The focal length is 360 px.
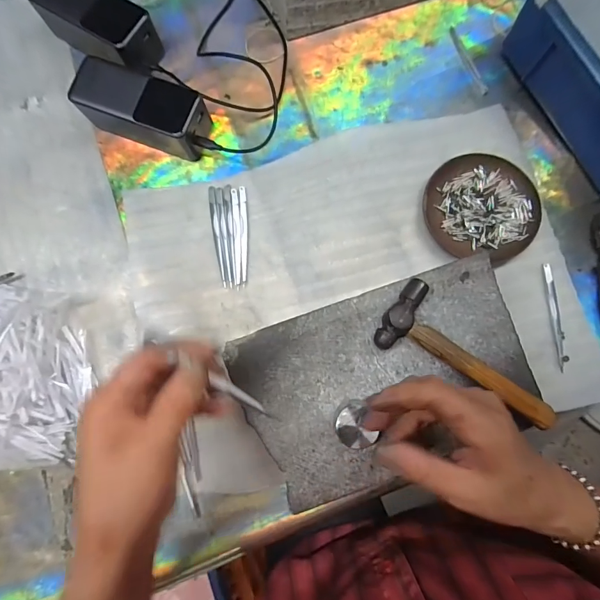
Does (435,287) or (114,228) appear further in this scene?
(114,228)

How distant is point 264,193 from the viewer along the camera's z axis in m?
0.390

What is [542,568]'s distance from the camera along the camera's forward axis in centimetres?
23.8

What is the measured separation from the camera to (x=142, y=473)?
19.4 centimetres

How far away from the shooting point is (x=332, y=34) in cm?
42.7

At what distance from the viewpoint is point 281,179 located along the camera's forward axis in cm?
38.9

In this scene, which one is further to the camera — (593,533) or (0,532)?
(0,532)

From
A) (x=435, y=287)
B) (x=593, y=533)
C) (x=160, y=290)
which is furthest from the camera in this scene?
(x=160, y=290)

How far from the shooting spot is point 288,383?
0.308 m

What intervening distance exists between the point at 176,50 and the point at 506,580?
576 mm

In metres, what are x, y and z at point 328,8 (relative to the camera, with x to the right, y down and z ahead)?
(0.032, -0.324, 0.401)

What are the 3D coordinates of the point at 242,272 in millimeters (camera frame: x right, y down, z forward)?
(-61, -29, 378)

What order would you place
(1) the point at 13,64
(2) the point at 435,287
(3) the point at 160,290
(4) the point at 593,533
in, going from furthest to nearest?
(1) the point at 13,64 > (3) the point at 160,290 > (2) the point at 435,287 > (4) the point at 593,533

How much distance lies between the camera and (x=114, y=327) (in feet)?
1.221

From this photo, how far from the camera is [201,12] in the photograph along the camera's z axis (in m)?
0.427

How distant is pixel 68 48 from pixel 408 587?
63.3 centimetres

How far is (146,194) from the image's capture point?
0.383m

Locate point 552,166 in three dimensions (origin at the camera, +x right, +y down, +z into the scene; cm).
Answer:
(28.3, -15.0, 40.5)

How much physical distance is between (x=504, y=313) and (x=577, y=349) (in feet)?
0.387

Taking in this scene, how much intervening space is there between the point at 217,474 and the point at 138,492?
0.606ft

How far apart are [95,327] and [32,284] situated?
0.287ft

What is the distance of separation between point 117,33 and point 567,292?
1.758 feet
